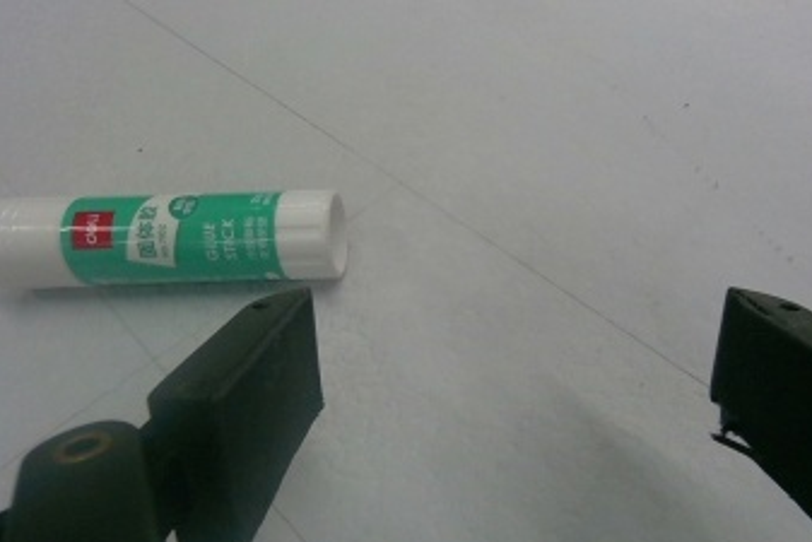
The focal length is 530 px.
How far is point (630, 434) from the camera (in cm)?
13.0
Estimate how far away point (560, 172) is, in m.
0.18
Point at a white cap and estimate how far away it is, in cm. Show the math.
Position in the image: (13, 225)
Opposite edges: (19, 198), (23, 287)
Apparent size = sqrt((23 - 19)^2 + (287 - 198)^2) = 89 px
True size ≈ 2.4 cm
Depth = focal length * true size / apparent size = 530 * 2.4 / 89 = 14.3 cm
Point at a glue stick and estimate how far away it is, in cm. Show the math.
Position in the image: (42, 242)
Opposite edges: (154, 197), (156, 284)
Apparent size = sqrt((156 - 154)^2 + (284 - 197)^2) = 87 px
True size ≈ 2.3 cm
Depth = focal length * true size / apparent size = 530 * 2.3 / 87 = 14.0 cm
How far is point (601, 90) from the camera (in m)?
0.21
